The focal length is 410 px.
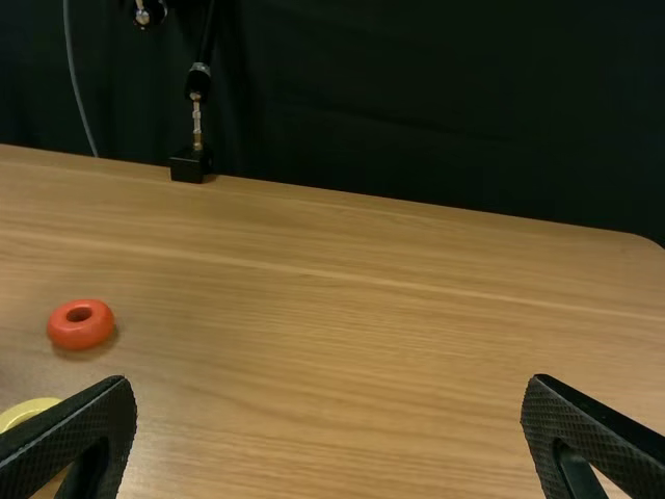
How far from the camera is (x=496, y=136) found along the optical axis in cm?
64.6

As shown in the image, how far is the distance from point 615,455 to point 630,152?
739 millimetres

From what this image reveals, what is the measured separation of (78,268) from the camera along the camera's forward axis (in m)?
0.38

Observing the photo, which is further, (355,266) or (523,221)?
(523,221)

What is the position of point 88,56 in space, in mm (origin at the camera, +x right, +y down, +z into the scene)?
(-381, -313, 641)

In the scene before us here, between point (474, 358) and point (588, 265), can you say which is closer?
point (474, 358)

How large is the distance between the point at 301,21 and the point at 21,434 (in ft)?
2.16

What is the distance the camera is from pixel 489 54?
1.943 feet

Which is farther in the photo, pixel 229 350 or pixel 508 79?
pixel 508 79

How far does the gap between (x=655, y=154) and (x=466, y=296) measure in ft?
1.55

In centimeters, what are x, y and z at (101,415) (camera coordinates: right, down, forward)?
(-4.6, 3.4, 8.2)

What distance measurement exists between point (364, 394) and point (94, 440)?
9.24 inches

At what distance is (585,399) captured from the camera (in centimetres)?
7.6

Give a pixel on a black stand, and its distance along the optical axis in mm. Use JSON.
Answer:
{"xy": [189, 165], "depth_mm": 573}

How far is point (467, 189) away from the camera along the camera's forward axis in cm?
69.4

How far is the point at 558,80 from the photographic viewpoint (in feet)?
1.96

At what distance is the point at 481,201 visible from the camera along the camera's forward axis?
700 mm

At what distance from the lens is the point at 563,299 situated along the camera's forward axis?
43.3 centimetres
